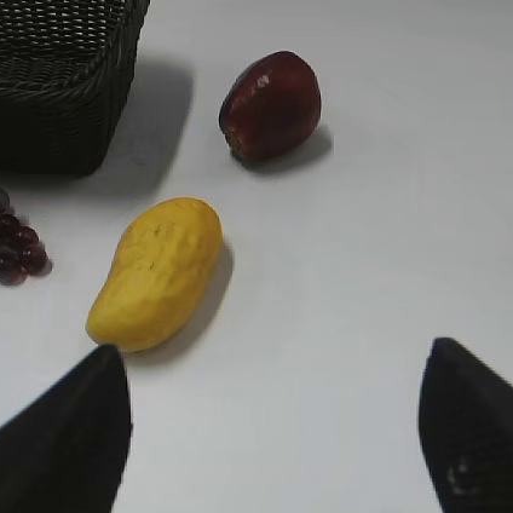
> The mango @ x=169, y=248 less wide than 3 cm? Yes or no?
No.
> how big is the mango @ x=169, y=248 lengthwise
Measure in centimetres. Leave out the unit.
10.8
